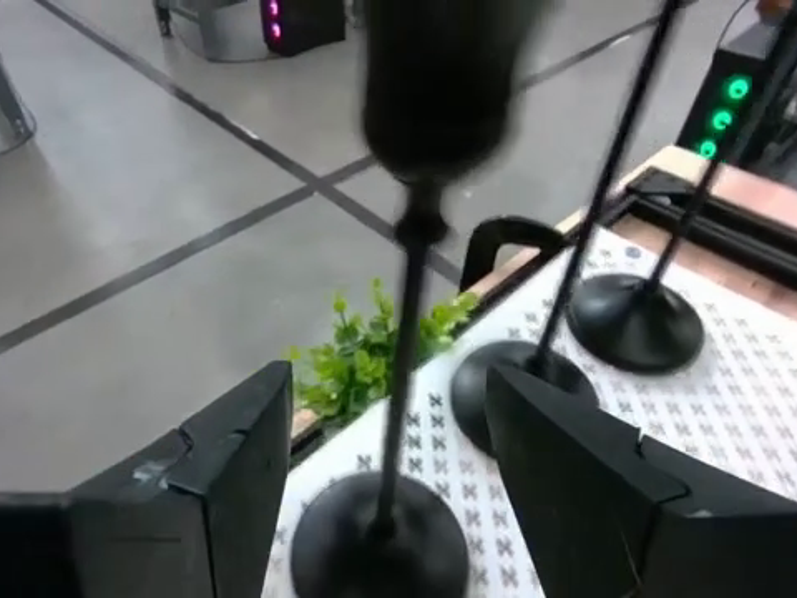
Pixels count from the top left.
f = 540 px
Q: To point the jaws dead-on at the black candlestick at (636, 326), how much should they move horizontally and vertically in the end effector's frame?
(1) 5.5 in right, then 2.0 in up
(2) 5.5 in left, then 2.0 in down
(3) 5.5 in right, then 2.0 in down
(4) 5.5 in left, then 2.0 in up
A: 3
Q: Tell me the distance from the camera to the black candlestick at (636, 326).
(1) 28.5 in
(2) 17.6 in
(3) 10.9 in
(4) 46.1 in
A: 3
